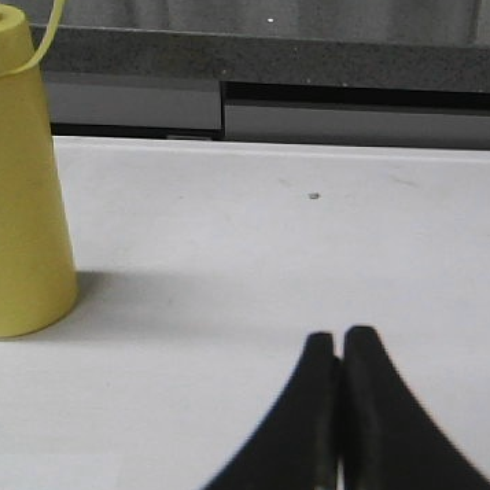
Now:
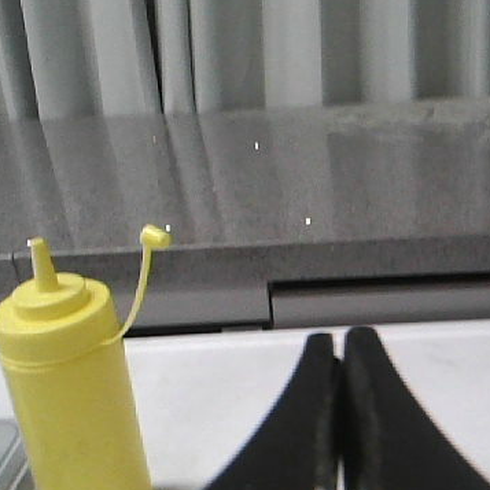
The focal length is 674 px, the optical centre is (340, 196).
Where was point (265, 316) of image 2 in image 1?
[216, 125]
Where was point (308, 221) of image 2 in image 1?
[270, 20]
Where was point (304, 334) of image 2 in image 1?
[256, 144]
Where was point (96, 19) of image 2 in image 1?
out of view
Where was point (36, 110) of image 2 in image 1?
out of view
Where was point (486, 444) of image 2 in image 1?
[442, 252]
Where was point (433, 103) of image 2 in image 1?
out of view
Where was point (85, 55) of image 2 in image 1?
out of view
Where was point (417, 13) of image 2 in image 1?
out of view
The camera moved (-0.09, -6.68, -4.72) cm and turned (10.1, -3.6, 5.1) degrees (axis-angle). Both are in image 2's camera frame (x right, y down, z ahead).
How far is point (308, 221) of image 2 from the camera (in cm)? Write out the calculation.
In image 1: (270, 20)
Lens distortion: small
Without the rotation = (270, 20) rotated by (-10.1, 3.6, -5.1) degrees = (304, 148)
Parallax in y = 148 - 221 = -73 px
Pixels from centre = 148 - 196 = -48 px
Depth = (focal length × move down - pixels from centre × move ahead) / parallax = (674 × (-6.68) - (-48) × (-4.72)) / (-73) = (-4502.32 - 226.56) / (-73) = -4728.88 / (-73) = 64.8 cm
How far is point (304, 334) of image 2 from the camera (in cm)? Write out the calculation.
In image 1: (256, 144)
Lens distortion: small
Without the rotation = (256, 144) rotated by (-10.1, 3.6, -5.1) degrees = (300, 269)
Parallax in y = 269 - 334 = -65 px
Pixels from centre = 269 - 196 = 73 px
Depth = (focal length × move down - pixels from centre × move ahead) / parallax = (674 × (-6.68) - 73 × (-4.72)) / (-65) = (-4502.32 - (-344.56)) / (-65) = -4157.76 / (-65) = 64.0 cm
